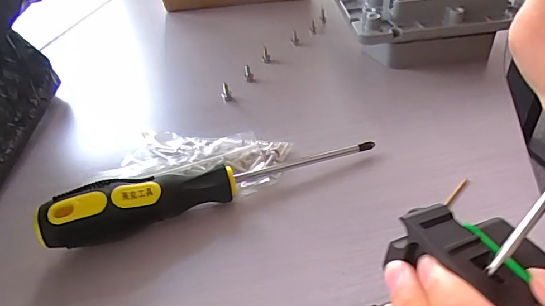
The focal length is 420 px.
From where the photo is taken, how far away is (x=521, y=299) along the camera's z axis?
0.380 feet

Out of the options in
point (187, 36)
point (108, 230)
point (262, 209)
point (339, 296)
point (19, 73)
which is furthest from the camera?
point (187, 36)

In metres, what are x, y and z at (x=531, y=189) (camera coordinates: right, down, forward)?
(0.152, 0.021, 0.244)

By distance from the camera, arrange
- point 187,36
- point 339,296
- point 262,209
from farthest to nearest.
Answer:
point 187,36 > point 262,209 > point 339,296

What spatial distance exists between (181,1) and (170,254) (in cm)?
35.8

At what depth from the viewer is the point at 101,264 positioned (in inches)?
8.92

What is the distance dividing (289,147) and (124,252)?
12.4 centimetres

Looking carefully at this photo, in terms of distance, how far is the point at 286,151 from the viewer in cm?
28.5

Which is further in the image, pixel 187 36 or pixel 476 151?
pixel 187 36

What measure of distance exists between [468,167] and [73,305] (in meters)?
0.240

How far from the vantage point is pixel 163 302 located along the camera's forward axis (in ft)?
0.677

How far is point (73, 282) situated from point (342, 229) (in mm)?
147

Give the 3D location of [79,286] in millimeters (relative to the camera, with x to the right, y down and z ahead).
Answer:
(-101, 70, 218)

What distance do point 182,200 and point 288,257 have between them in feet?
0.226

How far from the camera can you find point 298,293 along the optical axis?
8.07 inches

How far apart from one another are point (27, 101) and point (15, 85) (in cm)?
1.4

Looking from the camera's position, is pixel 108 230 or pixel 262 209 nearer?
pixel 108 230

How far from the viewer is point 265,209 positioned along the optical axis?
0.249 meters

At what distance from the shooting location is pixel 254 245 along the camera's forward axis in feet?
0.752

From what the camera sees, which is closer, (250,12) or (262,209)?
(262,209)

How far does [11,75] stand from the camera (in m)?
0.323

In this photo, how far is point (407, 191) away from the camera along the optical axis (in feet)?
0.829

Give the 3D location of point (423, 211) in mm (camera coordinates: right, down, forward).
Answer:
(51, 20, 140)
